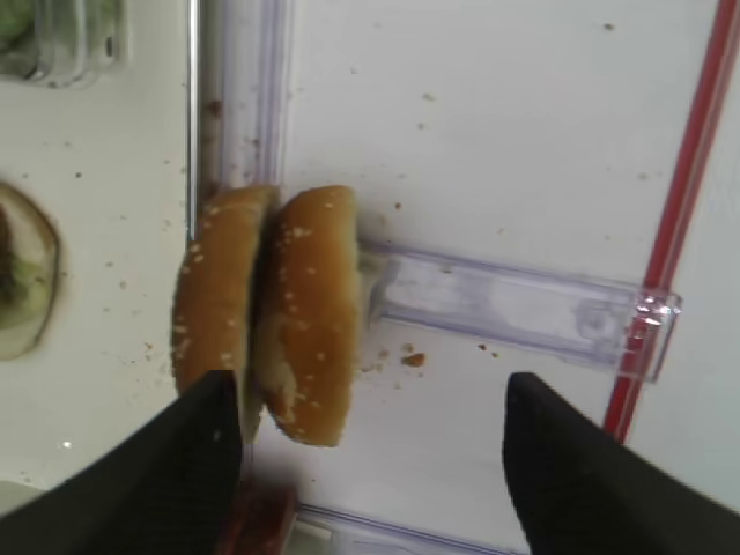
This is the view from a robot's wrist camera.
From the gripper's point of view, is the torn bun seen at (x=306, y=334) more than 0.8 cm off center from its aim line? Return JSON.
=> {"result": true}
Which side of the frame must the red strip be shifted toward so it is in line with the gripper? Return JSON.
=> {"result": "left"}
